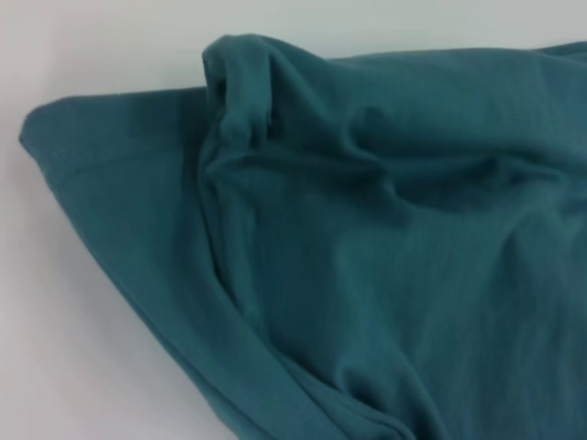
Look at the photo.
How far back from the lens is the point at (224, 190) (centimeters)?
19.0
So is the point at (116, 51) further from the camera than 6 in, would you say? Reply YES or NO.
YES
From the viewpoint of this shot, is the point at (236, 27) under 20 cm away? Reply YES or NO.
NO
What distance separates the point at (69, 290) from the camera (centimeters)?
18.4
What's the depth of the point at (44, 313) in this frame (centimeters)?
17.8
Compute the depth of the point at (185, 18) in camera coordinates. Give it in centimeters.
24.3
